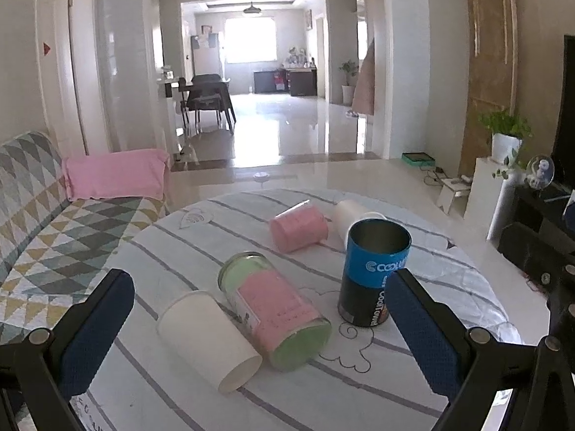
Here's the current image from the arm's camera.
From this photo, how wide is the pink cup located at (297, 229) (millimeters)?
83 millimeters.
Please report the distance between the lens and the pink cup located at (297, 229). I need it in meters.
0.421 meters.
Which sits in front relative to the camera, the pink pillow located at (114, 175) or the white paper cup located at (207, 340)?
The white paper cup.
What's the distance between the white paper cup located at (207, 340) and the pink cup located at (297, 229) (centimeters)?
22.2 centimeters.
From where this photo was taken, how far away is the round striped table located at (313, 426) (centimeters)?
19.3 centimeters.
